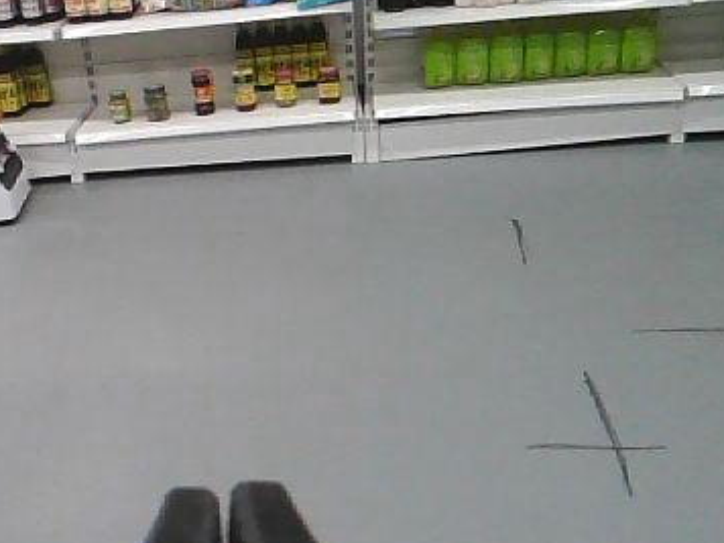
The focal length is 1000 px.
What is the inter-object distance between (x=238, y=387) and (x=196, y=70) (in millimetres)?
1588

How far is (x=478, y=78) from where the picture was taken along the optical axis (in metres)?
3.344

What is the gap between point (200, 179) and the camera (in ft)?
10.355

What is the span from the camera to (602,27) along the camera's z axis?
10.773 feet

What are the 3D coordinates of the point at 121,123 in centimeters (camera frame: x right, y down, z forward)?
(-79.9, -49.6, 329.2)

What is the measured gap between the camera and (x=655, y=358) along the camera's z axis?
2038mm

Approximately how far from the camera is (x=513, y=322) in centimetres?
219.3

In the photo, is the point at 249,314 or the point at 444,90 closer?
the point at 249,314

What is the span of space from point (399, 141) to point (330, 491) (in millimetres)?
1736

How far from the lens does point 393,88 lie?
3.412m

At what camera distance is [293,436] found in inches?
71.60

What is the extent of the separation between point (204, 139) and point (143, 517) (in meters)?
1.790

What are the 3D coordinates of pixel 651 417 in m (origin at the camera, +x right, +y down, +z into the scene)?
(0.502, 0.259, 1.855)

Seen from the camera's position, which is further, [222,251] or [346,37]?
[346,37]

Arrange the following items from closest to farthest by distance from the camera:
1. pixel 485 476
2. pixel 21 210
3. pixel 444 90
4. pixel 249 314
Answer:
pixel 485 476, pixel 249 314, pixel 21 210, pixel 444 90

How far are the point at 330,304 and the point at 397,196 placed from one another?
0.704 meters

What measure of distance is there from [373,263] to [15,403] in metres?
0.956

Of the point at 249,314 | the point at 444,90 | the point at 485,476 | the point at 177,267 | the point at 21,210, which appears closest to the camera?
the point at 485,476

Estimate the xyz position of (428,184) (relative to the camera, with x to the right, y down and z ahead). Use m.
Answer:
(0.189, -0.255, 3.005)

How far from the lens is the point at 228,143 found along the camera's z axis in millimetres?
3201

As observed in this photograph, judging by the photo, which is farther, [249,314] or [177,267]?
[177,267]

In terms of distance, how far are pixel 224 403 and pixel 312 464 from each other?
0.269 m

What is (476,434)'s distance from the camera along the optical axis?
1817 millimetres
